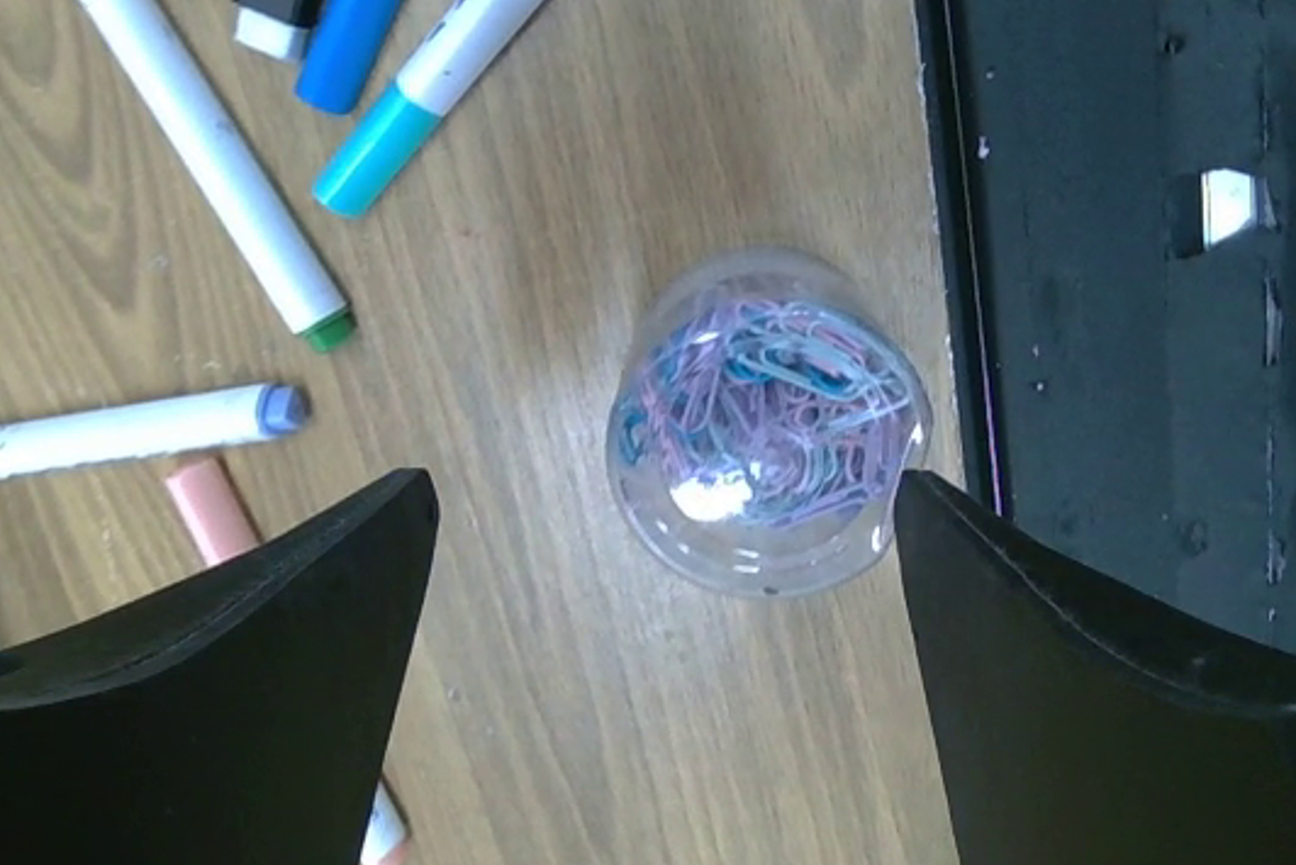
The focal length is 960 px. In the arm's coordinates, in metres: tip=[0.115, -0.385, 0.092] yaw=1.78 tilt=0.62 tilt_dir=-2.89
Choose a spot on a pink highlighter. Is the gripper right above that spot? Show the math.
Pink highlighter: pixel (205, 500)
Going straight down, the gripper lands at: (673, 438)
Offset right in the image ~ -0.115 m
Offset up in the image ~ -0.030 m
Image right, in the arm's axes = (cos(yaw), sin(yaw)) = (cos(1.78), sin(1.78)) = (-0.208, 0.978)
Image up, in the arm's axes = (-sin(yaw), cos(yaw)) = (-0.978, -0.208)
Move = offset right * image right + offset up * image up = -0.115 * (-0.208, 0.978) + (-0.030) * (-0.978, -0.208) = (0.053, -0.106) m
New position = tip + move = (0.115, -0.385) + (0.053, -0.106) = (0.168, -0.491) m
Distance to move = sqrt(0.053**2 + (-0.106)**2) = 0.119 m
Lined up (within 0.02 m)? 0.119 >= 0.02, so no
